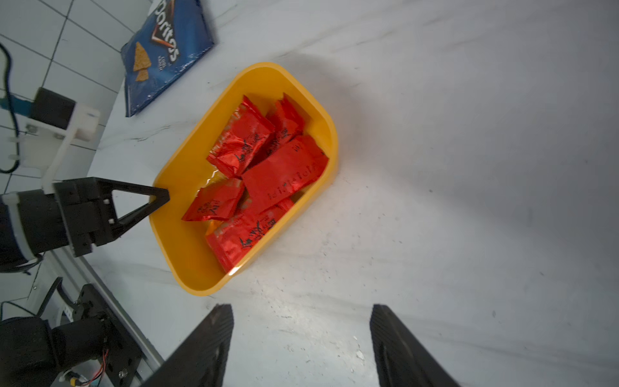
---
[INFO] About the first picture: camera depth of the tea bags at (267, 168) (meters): 0.25
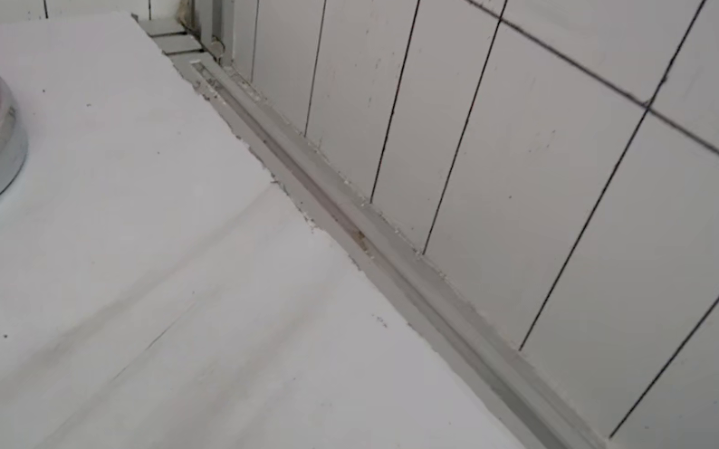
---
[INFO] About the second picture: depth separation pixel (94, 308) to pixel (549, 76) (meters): 0.05
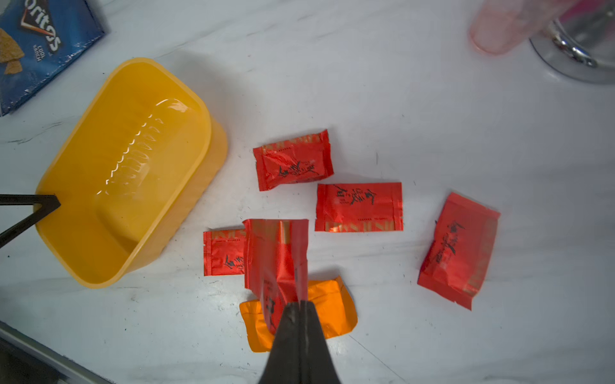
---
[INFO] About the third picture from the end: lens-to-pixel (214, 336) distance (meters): 0.08
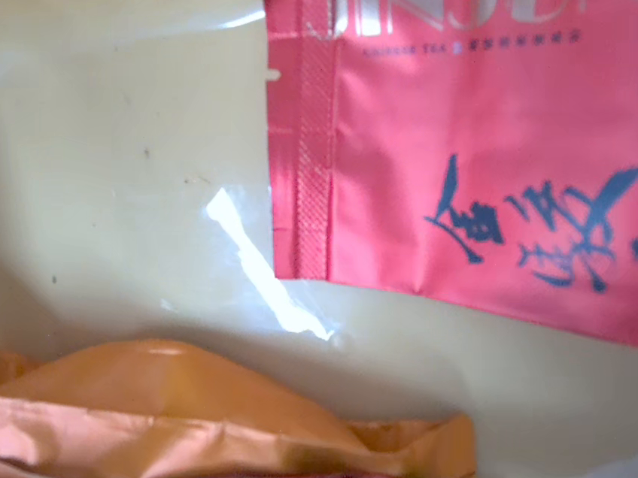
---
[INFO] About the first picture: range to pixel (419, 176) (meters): 0.23
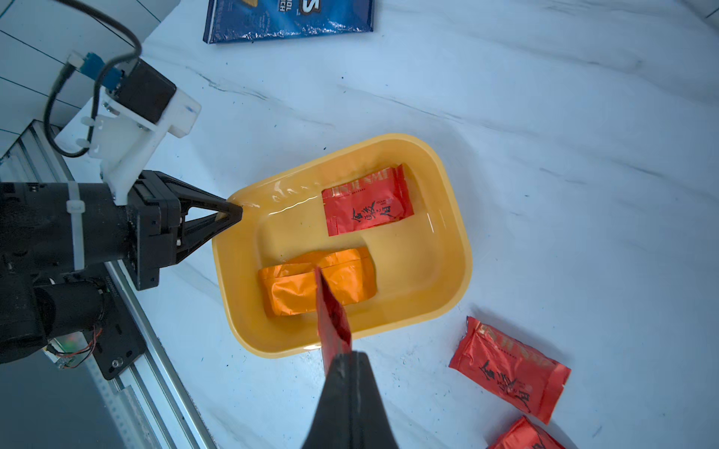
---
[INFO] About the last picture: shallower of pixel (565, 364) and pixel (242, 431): pixel (565, 364)
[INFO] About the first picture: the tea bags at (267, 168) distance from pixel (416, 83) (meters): 0.19
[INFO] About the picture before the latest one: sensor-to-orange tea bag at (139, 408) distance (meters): 0.10
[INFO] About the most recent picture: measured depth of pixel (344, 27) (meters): 0.31
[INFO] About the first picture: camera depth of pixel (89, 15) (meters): 0.43
